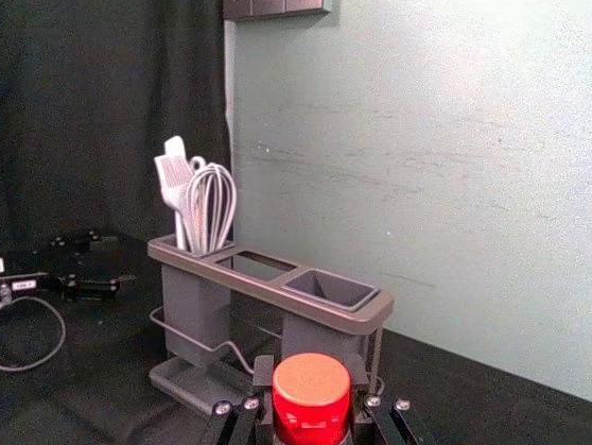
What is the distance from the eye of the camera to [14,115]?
77.9 centimetres

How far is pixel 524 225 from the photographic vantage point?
0.736 m

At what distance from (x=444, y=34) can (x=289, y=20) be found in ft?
1.097

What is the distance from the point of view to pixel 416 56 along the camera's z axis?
0.769 m

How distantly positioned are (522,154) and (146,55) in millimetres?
775

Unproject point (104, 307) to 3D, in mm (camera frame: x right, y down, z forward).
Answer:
(-279, 124, 598)

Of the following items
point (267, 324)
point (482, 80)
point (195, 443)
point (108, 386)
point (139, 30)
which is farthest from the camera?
point (139, 30)

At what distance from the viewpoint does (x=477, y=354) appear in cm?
83.4

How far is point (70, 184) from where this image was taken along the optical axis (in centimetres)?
88.0

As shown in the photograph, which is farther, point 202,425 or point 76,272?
point 76,272

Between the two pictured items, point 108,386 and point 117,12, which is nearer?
point 108,386

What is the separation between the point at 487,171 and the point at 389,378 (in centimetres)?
43.9

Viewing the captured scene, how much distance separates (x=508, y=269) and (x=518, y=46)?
0.380m

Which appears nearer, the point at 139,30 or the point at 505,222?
the point at 505,222

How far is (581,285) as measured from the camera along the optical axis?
70.8 cm

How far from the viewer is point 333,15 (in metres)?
0.835

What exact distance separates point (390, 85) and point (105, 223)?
2.284ft

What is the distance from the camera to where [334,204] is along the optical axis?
0.936 meters

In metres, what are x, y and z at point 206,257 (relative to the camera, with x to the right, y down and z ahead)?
(-0.081, 0.032, 0.375)

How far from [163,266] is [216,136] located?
2.157ft

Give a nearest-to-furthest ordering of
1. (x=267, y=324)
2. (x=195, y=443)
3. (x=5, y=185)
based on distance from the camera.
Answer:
(x=195, y=443), (x=267, y=324), (x=5, y=185)

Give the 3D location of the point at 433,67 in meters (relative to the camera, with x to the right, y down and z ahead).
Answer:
(0.248, -0.280, 0.757)

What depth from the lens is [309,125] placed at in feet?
3.033
